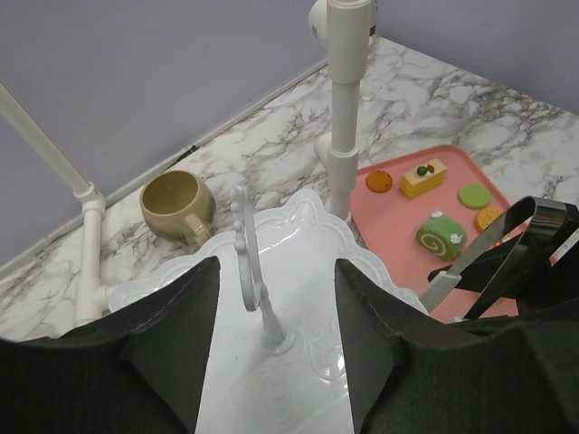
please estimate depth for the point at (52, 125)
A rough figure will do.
Roughly 20 in
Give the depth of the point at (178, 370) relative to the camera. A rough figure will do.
Roughly 4 in
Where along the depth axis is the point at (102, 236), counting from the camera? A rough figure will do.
Roughly 22 in
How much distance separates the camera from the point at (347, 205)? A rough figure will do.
Roughly 18 in
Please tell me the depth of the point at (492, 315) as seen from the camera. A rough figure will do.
Roughly 17 in
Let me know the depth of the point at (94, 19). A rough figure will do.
Roughly 18 in
